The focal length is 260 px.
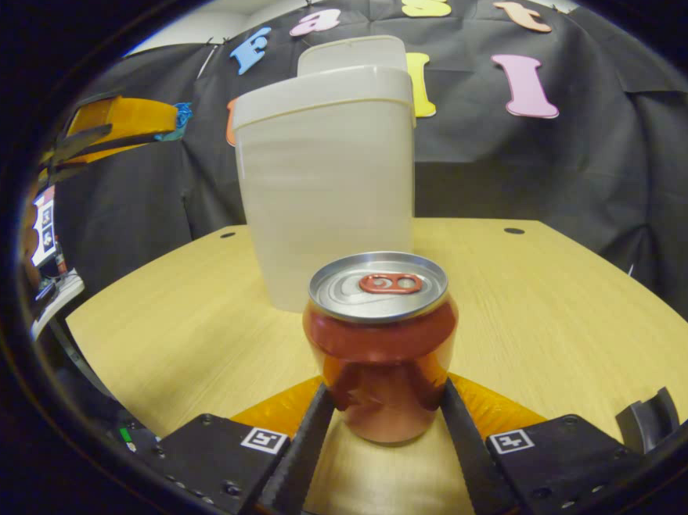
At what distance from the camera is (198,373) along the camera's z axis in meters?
0.21

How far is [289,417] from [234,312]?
0.878 ft

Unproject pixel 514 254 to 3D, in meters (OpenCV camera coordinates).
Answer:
(0.317, -0.011, 0.390)

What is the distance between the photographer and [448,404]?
99mm

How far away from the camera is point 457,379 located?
0.12 meters

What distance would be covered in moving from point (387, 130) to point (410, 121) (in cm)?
3.7

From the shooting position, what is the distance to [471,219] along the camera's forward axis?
662mm

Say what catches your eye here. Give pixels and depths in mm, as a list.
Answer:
- pop can (381, 338): 80 mm

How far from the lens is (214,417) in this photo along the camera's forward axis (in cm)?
7.3

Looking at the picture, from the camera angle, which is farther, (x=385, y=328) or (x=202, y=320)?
(x=202, y=320)

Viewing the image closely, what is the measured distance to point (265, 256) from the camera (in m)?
0.30

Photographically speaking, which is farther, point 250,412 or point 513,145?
point 513,145

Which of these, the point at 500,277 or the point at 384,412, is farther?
the point at 500,277

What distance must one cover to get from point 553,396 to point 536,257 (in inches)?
13.44

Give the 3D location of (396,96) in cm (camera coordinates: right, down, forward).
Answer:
(4.0, -17.7, 18.9)

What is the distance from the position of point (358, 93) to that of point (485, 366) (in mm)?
307

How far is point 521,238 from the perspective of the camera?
465 millimetres

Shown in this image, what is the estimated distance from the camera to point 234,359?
0.23 meters
